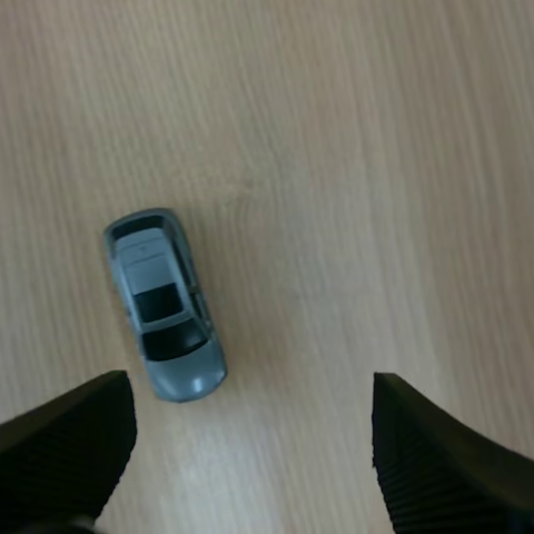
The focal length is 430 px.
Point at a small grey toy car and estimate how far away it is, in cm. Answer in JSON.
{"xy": [162, 304], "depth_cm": 13.9}
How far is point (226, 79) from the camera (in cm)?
16.6
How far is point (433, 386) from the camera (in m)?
0.183
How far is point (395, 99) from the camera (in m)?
0.181
